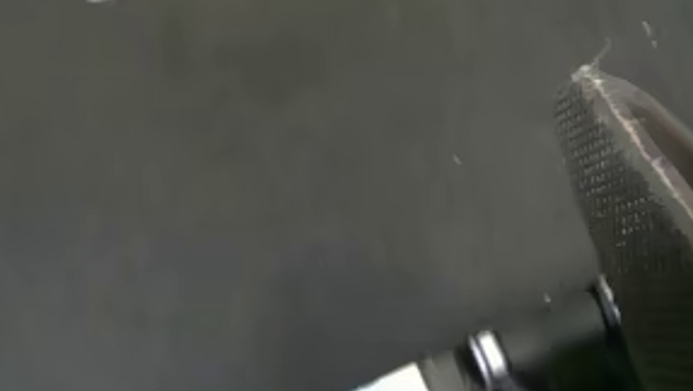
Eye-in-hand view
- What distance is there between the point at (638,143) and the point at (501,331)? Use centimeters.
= 28.6
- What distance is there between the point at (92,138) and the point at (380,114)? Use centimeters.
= 13.7
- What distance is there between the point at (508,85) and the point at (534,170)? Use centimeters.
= 4.1
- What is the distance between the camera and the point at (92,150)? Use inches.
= 14.0
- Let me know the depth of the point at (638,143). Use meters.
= 0.110
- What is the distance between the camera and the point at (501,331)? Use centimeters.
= 38.5
